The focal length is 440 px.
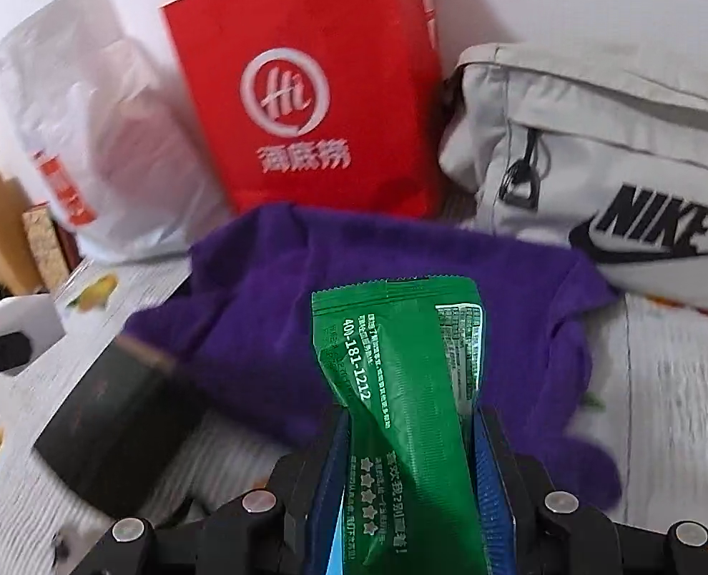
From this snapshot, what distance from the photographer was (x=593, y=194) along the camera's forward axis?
0.906 ft

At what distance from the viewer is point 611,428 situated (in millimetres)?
234

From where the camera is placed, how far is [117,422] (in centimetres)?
25.0

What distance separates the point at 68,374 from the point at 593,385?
48.2 centimetres

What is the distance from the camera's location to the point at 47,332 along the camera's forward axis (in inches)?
8.65

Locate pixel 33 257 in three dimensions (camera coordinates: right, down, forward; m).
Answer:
(-0.763, -0.078, 0.840)

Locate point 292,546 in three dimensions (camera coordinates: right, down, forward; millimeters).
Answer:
(-12, 45, 68)

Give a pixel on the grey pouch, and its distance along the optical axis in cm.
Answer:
[652, 178], 25.0 cm

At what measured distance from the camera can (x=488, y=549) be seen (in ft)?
0.264

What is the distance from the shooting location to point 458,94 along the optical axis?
37.0cm

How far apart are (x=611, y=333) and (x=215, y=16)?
0.427 meters

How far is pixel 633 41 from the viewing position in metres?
0.321

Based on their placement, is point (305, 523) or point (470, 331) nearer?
point (305, 523)

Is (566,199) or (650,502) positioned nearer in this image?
(650,502)

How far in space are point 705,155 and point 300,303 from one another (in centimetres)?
34.5

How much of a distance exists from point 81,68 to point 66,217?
19.5 cm

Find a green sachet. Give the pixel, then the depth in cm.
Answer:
(409, 464), 10.2 cm

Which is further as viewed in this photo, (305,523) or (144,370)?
(144,370)

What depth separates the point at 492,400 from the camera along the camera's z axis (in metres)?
0.267
